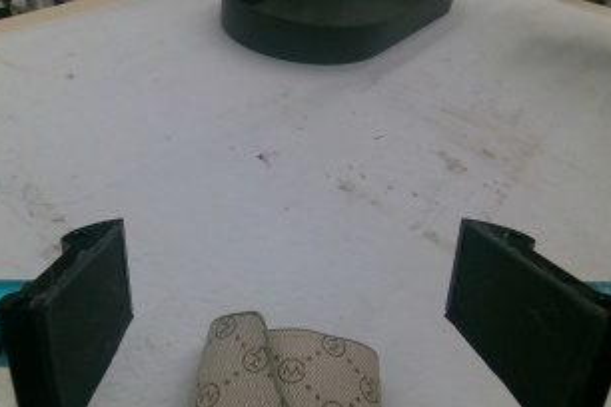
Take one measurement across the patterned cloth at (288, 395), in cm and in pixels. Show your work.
True size ≈ 5.9 cm
Endpoints: (196, 395), (380, 395)
Size in pixels = 380 − 196 = 184 px
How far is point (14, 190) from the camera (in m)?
0.219
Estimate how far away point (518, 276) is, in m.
0.082
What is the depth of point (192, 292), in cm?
18.5
